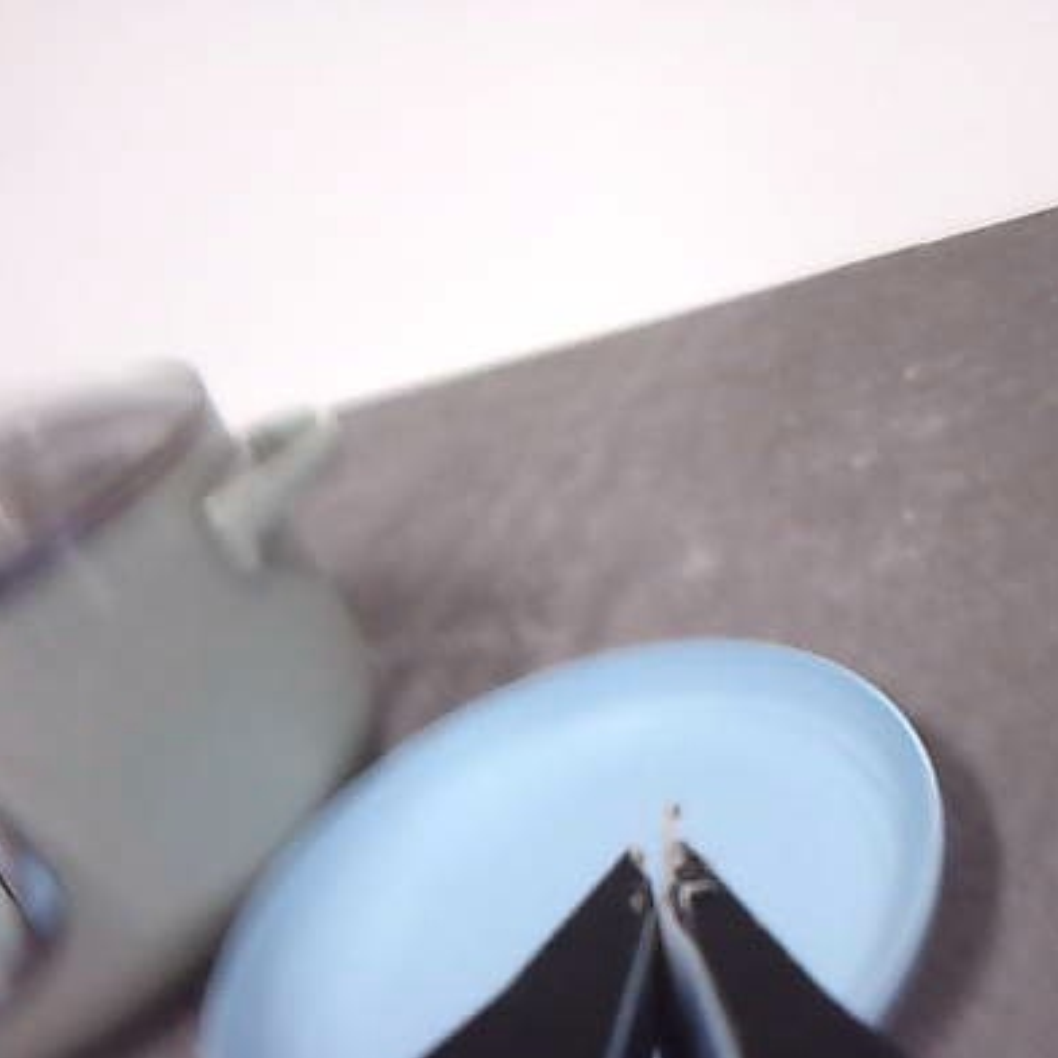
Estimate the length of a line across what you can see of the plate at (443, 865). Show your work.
Actual span ≈ 20.0 cm
Edges: (242, 917), (939, 804)
Apparent span = √((939 − 242)² + (917 − 804)²) = 706 px
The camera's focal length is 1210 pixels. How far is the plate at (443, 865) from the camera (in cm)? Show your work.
Distance from the camera = focal length × actual span / apparent span = 1210 × 20.0 / 706 = 34.3 cm
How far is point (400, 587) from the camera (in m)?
0.587
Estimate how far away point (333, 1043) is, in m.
0.323
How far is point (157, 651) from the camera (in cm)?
34.0
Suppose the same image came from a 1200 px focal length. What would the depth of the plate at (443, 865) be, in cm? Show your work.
Distance from the camera = focal length × actual span / apparent span = 1200 × 20.0 / 706 = 34.0 cm
